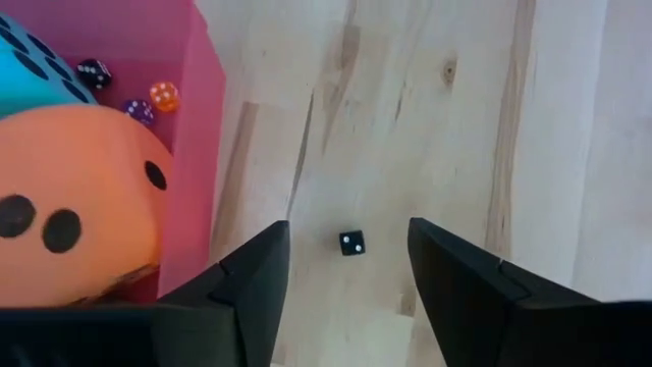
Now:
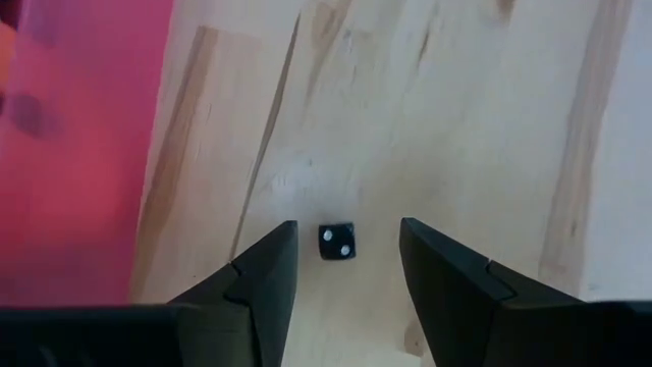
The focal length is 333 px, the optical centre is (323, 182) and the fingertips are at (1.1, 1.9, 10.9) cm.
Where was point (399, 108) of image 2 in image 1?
[385, 150]
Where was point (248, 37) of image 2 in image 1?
[279, 107]
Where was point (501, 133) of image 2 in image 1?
[452, 164]
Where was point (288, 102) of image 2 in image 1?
[310, 149]
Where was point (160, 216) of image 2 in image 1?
[225, 232]
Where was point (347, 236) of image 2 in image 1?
[359, 239]
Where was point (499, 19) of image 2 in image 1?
[445, 89]
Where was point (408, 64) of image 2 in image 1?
[388, 122]
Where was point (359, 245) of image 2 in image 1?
[367, 245]
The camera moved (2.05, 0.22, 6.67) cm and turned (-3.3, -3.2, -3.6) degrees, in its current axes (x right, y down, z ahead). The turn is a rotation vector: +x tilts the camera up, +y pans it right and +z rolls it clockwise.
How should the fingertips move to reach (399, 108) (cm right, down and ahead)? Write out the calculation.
Match in image 1: (385, 150)
Lens distortion: small
Corrected for the turn = (385, 150) rotated by (3.3, 3.2, 3.6) degrees = (408, 135)
Disparity in y = 135 − 108 = 27 px
Pixels from centre = 135 − 182 = -47 px
Depth = (focal length × move down − pixels from centre × move ahead) / disparity = (333 × 0.22 − (-47) × 6.67) / 27 = (73.26 − (-313.49)) / 27 = 386.75 / 27 = 14.3 cm
Right of the camera = (x − centre x) × depth / focal length = (399 − 323) × 14.3 / 333 = 3.3 cm
Down from the camera = (y − centre y) × depth / focal length = (108 − 182) × 14.3 / 333 = -3.2 cm
From the fingertips = (right, down, depth) − fingertips = (3.3, -3.2, 14.3) − (1.1, 1.9, 10.9) = (2.2, -5.1, 3.4) cm
Between the fingers? no
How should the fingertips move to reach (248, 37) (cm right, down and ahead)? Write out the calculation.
Match in image 1: (279, 107)
Lens distortion: small
Corrected for the turn = (279, 107) rotated by (3.3, 3.2, 3.6) degrees = (303, 85)
Disparity in x = 303 − 248 = 55 px
Pixels from centre = 303 − 323 = -20 px
Depth = (focal length × move right − pixels from centre × move ahead) / disparity = (333 × 2.05 − (-20) × 6.67) / 55 = (682.65 − (-133.4)) / 55 = 816.05 / 55 = 14.8 cm
Right of the camera = (x − centre x) × depth / focal length = (248 − 323) × 14.8 / 333 = -3.3 cm
Down from the camera = (y − centre y) × depth / focal length = (37 − 182) × 14.8 / 333 = -6.4 cm
From the fingertips = (right, down, depth) − fingertips = (-3.3, -6.4, 14.8) − (1.1, 1.9, 10.9) = (-4.4, -8.3, 3.9) cm
Between the fingers? no
